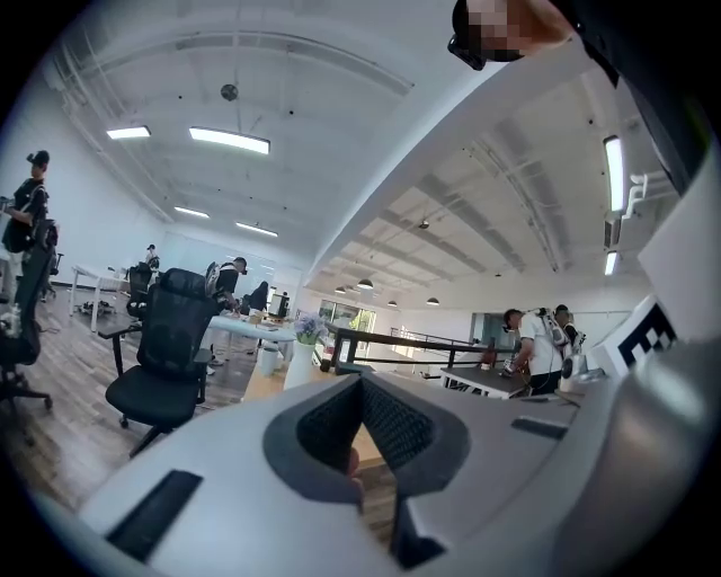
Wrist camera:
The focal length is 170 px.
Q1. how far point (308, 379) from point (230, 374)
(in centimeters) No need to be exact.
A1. around 209 centimeters

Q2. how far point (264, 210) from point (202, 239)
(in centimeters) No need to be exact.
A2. around 233 centimeters

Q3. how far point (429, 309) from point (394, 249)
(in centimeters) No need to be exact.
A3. around 320 centimeters

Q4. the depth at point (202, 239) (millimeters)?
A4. around 4224 millimeters

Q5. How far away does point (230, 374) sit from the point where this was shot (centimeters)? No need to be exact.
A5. around 180 centimeters

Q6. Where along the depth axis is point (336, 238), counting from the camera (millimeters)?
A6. around 2337 millimeters

